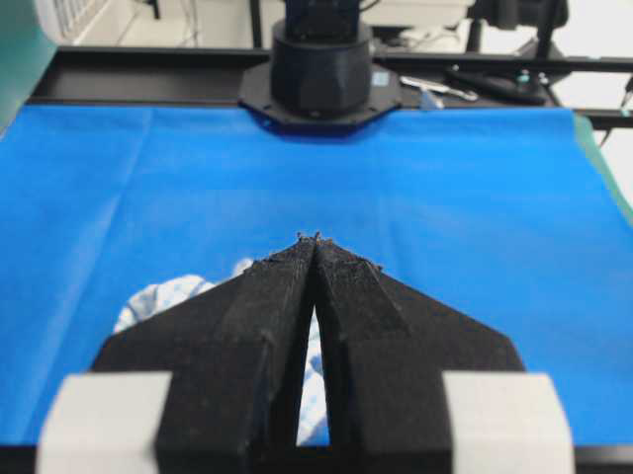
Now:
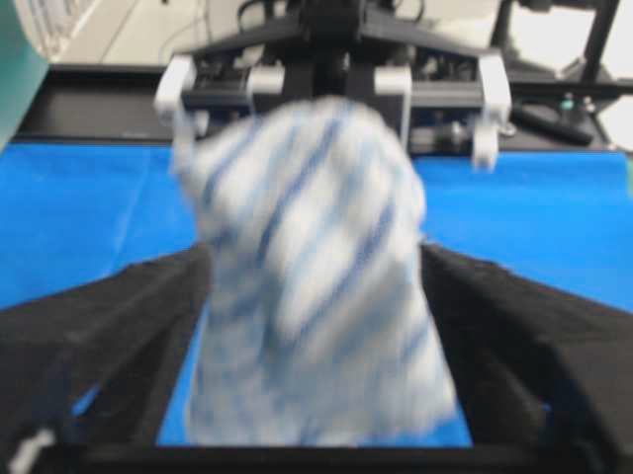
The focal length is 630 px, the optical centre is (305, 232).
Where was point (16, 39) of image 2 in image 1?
[30, 19]
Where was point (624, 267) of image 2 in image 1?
[568, 192]
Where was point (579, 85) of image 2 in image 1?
[533, 61]
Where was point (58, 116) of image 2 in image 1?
[67, 87]
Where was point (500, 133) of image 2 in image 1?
[463, 99]
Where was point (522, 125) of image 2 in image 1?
[483, 93]
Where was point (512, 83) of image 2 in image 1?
[474, 60]
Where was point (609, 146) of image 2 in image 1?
[560, 107]
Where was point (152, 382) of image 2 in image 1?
on the gripper
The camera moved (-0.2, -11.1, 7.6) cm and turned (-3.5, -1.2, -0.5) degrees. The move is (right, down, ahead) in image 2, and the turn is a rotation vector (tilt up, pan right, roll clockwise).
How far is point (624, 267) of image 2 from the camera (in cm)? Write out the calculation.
In image 1: (568, 192)
Lens distortion: small
With the camera's turn undone = (568, 192) rotated by (3.5, 1.2, 0.5) degrees = (586, 155)
Parallax in y = 155 - 267 = -112 px
Pixels from centre = 155 - 232 = -77 px
Depth = (focal length * move down - pixels from centre * move ahead) / parallax = (630 * (-11.1) - (-77) * 7.6) / (-112) = (-6993 - (-585.2)) / (-112) = -6407.8 / (-112) = 57.2 cm
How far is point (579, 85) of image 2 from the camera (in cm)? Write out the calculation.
In image 1: (533, 61)
Lens distortion: small
With the camera's turn undone = (533, 61) rotated by (3.5, 1.2, 0.5) degrees = (554, 20)
Parallax in y = 20 - 85 = -65 px
Pixels from centre = 20 - 232 = -212 px
Depth = (focal length * move down - pixels from centre * move ahead) / parallax = (630 * (-11.1) - (-212) * 7.6) / (-65) = (-6993 - (-1611.2)) / (-65) = -5381.8 / (-65) = 82.8 cm
